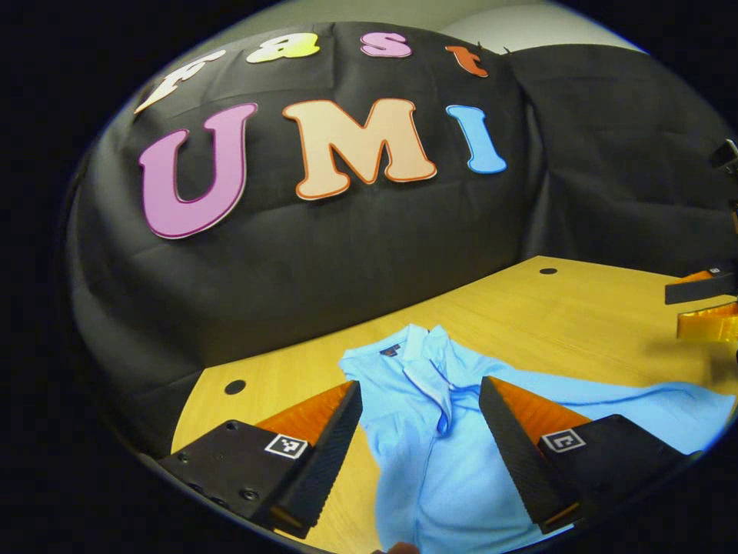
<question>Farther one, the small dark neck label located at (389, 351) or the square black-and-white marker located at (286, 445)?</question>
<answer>The small dark neck label</answer>
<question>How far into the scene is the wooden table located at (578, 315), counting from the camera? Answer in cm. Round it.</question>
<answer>32 centimeters</answer>
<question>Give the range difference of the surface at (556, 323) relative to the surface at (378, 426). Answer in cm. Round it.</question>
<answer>10 centimeters</answer>
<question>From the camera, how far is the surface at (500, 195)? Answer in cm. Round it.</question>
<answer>61 centimeters</answer>
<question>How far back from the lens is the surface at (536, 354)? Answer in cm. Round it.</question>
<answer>28 centimeters</answer>
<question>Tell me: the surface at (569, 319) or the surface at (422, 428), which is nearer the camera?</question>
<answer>The surface at (422, 428)</answer>
